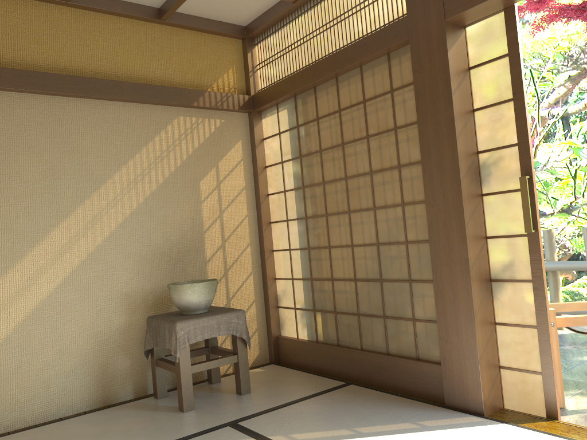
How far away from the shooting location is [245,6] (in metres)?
4.16

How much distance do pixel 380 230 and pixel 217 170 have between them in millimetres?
1586

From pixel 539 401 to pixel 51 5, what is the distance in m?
4.06

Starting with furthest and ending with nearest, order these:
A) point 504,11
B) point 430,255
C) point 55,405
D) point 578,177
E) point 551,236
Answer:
point 578,177 > point 551,236 > point 55,405 > point 430,255 > point 504,11

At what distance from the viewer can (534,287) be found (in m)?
2.74

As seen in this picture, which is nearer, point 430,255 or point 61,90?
point 430,255

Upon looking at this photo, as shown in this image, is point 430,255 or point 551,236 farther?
point 551,236

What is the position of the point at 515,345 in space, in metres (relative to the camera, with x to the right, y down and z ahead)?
(1.25, 0.71, 2.86)

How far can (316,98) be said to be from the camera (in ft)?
13.0

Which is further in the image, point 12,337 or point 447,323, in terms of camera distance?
point 12,337

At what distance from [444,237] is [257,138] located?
213cm

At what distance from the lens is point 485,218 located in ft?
9.73

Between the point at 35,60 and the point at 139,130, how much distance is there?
2.73 ft

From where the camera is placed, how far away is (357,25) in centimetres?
355

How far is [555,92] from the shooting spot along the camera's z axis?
7973 millimetres

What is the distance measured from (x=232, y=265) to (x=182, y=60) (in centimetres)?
177

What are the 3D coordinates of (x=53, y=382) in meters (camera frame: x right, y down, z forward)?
(-1.63, 1.11, 3.45)

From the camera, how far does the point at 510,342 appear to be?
113 inches

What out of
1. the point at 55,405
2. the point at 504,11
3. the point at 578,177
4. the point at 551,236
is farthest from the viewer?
the point at 578,177

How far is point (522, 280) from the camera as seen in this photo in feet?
9.18

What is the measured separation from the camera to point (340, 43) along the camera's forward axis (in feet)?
12.1

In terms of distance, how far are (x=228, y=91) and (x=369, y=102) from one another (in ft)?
4.89

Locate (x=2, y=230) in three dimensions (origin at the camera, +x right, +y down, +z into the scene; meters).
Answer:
(-1.91, 0.07, 3.34)
